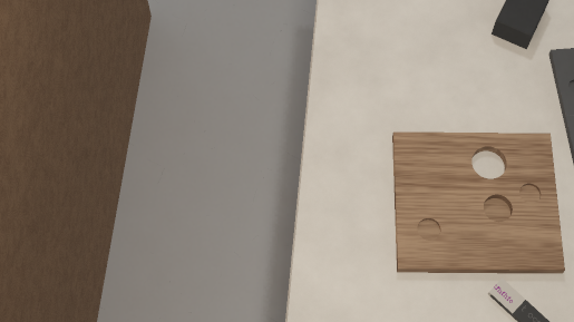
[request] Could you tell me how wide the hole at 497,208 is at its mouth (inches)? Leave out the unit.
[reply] 1.2
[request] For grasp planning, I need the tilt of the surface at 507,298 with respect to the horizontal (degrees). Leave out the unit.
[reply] 1
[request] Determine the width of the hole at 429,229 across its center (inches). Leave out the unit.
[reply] 0.9
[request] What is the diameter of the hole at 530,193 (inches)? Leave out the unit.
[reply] 0.9
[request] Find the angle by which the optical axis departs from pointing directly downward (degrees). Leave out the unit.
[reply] 23
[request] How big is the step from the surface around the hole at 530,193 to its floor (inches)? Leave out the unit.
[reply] 0.2
